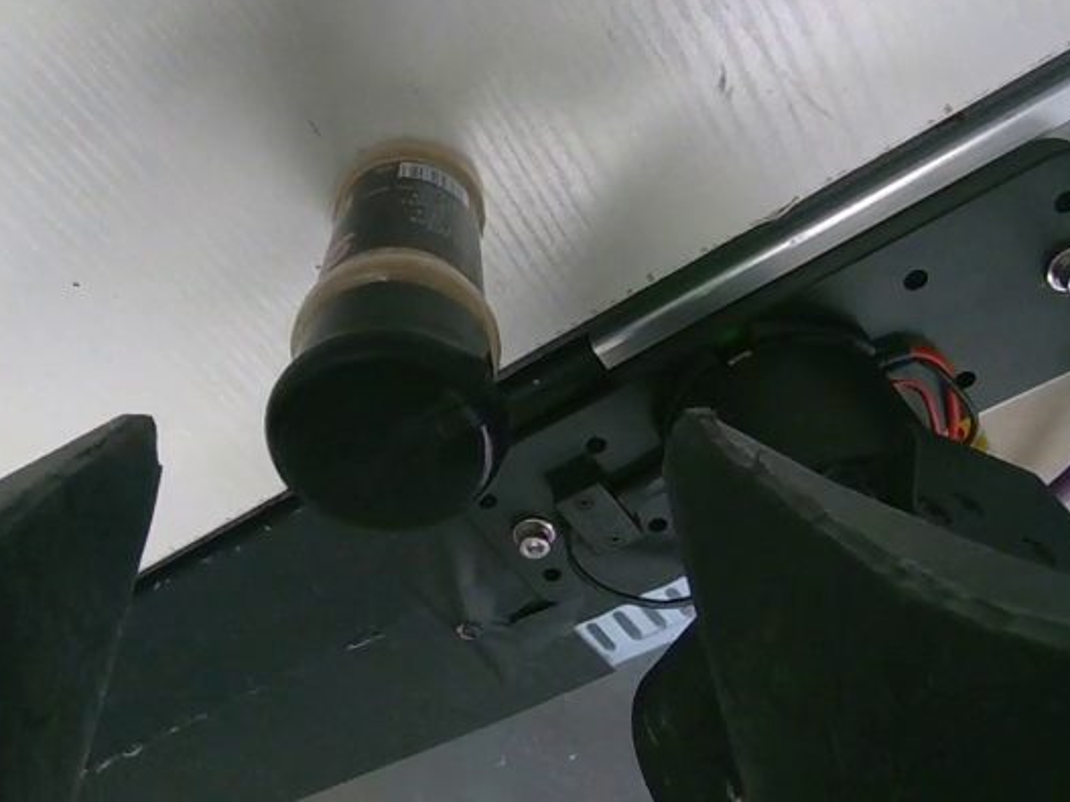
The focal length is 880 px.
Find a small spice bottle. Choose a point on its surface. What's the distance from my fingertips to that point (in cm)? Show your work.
Where the fingertips would meet: at (412, 427), depth ≈ 14.9 cm
Small spice bottle: at (392, 317), depth ≈ 14.4 cm
Forward = object depth - fingertip depth = 14.4 - 14.9 = -0.5 cm
Right of the fingertips ≈ -0.3 cm
Down from the fingertips ≈ -1.9 cm
Straight-line distance = sqrt(forward^2 + right^2 + down^2) = sqrt((-0.5)^2 + (-0.3)^2 + (-1.9)^2) = 2.0 cm
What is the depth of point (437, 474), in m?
0.147
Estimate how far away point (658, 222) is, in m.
0.236
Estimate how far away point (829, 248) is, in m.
0.240
